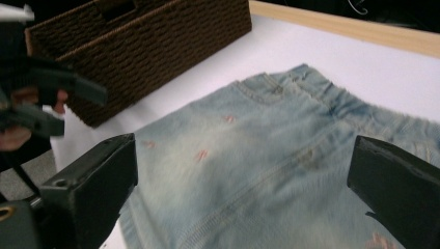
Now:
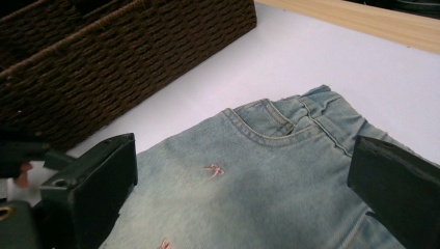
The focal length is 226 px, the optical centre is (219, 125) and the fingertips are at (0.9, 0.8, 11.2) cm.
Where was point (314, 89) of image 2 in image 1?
[296, 66]
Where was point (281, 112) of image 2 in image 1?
[274, 79]
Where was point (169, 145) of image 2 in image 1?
[193, 106]
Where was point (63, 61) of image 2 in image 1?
[111, 47]
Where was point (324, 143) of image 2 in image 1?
[304, 96]
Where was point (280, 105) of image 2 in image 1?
[274, 75]
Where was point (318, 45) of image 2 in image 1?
[299, 41]
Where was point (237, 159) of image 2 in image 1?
[243, 112]
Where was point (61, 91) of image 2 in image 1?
[105, 72]
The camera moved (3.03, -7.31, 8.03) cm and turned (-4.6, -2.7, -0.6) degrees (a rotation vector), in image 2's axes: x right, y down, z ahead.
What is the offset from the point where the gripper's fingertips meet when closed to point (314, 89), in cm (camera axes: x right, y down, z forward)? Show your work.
Same point in image 1: (296, 66)
Lens distortion: small
Corrected for the turn = (296, 66) rotated by (4.6, 2.7, 0.6) degrees = (311, 46)
Shift in y = 46 - 89 = -43 px
Pixels from centre = 46 - 125 = -79 px
Depth = (focal length · move down - pixels from centre · move ahead) / shift = (226 · (-7.31) - (-79) · 8.03) / (-43) = (-1652.06 - (-634.37)) / (-43) = -1017.69 / (-43) = 23.7 cm
Right of the camera = (x - centre x) · depth / focal length = (314 - 219) · 23.7 / 226 = 10.0 cm
Down from the camera = (y - centre y) · depth / focal length = (89 - 125) · 23.7 / 226 = -3.8 cm
From the fingertips = (right, down, depth) - fingertips = (10.0, -3.8, 23.7) - (0.9, 0.8, 11.2) = (9.1, -4.6, 12.5) cm
Between the fingers? no
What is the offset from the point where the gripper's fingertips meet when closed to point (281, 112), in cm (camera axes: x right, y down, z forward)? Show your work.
Same point in image 1: (274, 79)
Lens distortion: small
Corrected for the turn = (274, 79) rotated by (4.6, 2.7, 0.6) degrees = (287, 60)
Shift in y = 60 - 112 = -52 px
Pixels from centre = 60 - 125 = -65 px
Depth = (focal length · move down - pixels from centre · move ahead) / shift = (226 · (-7.31) - (-65) · 8.03) / (-52) = (-1652.06 - (-521.95)) / (-52) = -1130.11 / (-52) = 21.7 cm
Right of the camera = (x - centre x) · depth / focal length = (281 - 219) · 21.7 / 226 = 6.0 cm
Down from the camera = (y - centre y) · depth / focal length = (112 - 125) · 21.7 / 226 = -1.2 cm
From the fingertips = (right, down, depth) - fingertips = (6.0, -1.2, 21.7) - (0.9, 0.8, 11.2) = (5.1, -2.0, 10.5) cm
Between the fingers? no
